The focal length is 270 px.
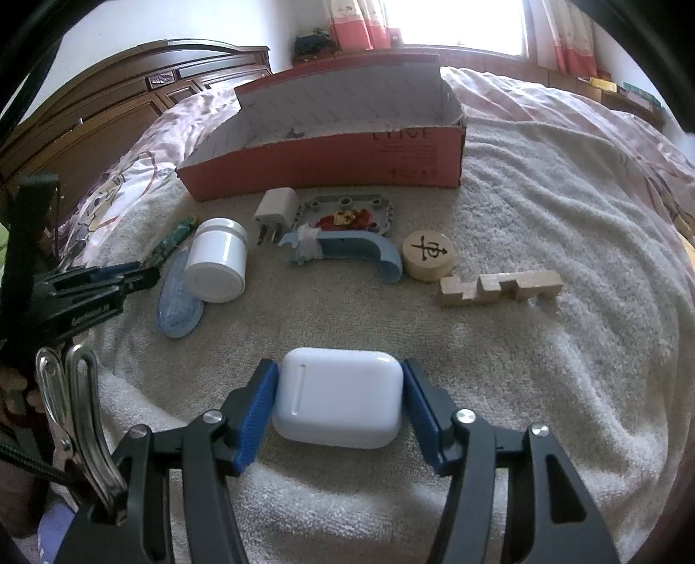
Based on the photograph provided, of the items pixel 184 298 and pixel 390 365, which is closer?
pixel 390 365

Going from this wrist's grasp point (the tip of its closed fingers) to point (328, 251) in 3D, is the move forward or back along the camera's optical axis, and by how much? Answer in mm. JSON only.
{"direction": "forward", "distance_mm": 32}

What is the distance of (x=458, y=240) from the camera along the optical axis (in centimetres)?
15.3

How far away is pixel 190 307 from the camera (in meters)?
0.160

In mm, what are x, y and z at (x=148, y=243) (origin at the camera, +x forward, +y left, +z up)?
(246, 215, 62)

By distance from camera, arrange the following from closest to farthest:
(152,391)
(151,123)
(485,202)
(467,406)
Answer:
(467,406) → (152,391) → (485,202) → (151,123)

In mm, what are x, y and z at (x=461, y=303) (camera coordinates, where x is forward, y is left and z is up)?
(127, -65, -3)

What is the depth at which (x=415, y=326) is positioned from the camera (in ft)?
0.425

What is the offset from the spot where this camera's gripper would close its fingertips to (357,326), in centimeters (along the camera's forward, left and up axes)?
(0.8, -1.0, 2.2)

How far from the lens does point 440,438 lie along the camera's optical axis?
0.067 m

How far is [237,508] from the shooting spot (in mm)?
76

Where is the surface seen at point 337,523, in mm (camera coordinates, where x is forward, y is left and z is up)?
(72, -1, -84)

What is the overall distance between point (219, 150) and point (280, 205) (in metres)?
0.201

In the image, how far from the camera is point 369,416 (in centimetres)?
9.5

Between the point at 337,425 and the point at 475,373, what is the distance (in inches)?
2.69

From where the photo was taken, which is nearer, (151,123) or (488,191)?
(488,191)

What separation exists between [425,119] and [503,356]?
0.287 m

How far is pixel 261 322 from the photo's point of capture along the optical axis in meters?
0.152

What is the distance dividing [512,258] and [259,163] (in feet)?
0.676

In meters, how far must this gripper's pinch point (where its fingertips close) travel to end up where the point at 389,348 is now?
0.028

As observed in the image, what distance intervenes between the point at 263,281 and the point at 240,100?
307mm

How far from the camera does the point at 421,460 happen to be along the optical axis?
9.5 cm

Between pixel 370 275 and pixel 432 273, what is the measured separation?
0.036 meters

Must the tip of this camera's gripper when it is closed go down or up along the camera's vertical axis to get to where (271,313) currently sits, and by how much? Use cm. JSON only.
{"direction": "up", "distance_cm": 2.7}

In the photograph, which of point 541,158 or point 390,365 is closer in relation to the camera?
point 390,365

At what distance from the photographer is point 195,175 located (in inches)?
8.86

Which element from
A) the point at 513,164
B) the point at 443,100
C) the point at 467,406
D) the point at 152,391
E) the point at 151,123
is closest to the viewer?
the point at 467,406
